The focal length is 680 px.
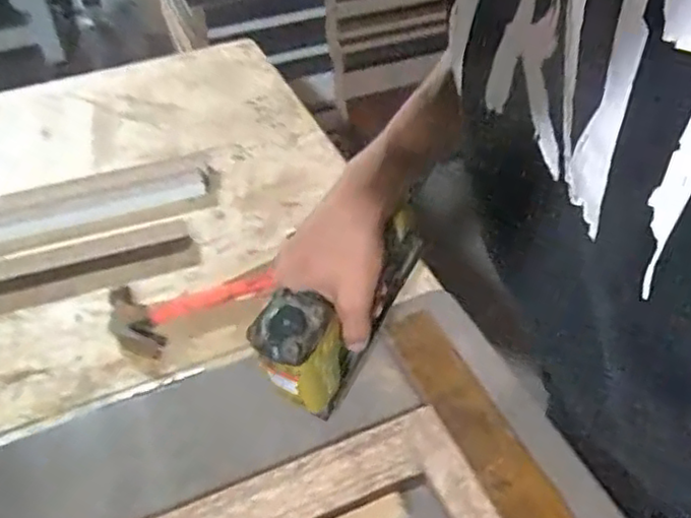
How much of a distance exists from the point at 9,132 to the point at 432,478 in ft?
2.915

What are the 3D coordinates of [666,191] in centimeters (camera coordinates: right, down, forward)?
(12.1, -2.6, 24.9)

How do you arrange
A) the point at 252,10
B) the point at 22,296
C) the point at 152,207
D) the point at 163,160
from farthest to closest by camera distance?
1. the point at 252,10
2. the point at 163,160
3. the point at 152,207
4. the point at 22,296

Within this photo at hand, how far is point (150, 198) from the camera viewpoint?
2.763ft

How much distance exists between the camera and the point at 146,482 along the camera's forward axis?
0.535 meters

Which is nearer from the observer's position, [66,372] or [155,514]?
[155,514]

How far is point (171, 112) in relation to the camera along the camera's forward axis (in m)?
1.080

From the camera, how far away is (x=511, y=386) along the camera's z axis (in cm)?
57.0

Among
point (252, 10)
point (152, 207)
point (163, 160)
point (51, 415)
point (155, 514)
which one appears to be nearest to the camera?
point (155, 514)

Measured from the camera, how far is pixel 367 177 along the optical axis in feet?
1.455

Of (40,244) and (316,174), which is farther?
(316,174)

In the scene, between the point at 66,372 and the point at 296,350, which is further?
the point at 66,372

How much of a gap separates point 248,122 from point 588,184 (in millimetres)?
767

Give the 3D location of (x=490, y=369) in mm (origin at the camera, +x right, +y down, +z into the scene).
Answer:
(126, 96, 585)

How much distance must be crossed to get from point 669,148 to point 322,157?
0.701 metres

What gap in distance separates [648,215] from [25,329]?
2.078 ft

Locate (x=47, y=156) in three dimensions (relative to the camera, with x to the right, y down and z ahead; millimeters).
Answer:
(-470, -162, 1085)

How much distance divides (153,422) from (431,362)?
0.797 ft

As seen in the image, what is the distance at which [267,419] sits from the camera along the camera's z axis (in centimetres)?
57.7

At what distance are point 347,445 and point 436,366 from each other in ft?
0.365

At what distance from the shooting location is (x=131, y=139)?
984 mm

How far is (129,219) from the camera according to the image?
813 mm

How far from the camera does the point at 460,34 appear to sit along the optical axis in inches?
12.61
